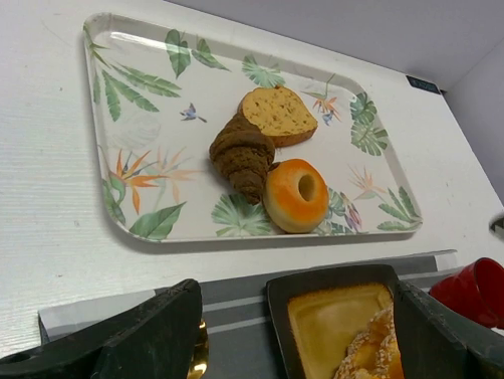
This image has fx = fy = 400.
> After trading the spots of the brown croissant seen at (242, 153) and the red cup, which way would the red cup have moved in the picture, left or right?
Left.
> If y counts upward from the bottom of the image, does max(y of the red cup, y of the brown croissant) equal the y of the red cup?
No.
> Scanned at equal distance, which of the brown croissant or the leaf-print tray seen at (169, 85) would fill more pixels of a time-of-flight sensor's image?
The leaf-print tray.
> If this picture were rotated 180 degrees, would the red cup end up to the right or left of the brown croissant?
Left.
